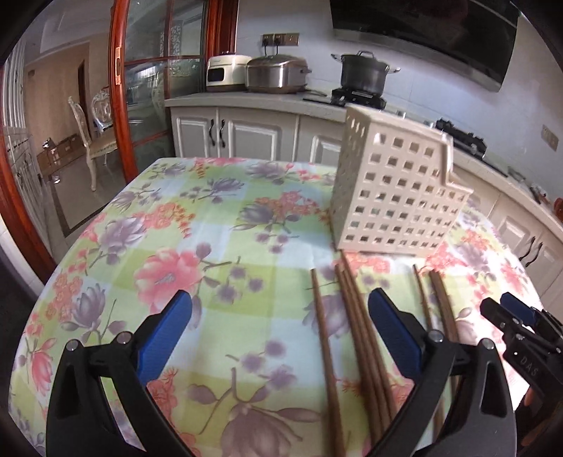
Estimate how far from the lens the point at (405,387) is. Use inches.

4.7 in.

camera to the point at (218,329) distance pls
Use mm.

158 mm.

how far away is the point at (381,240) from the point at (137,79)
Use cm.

136.2 cm.

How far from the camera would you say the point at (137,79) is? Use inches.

30.8 in.

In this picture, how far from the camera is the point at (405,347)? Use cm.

6.6 cm.

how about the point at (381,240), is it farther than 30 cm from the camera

No.

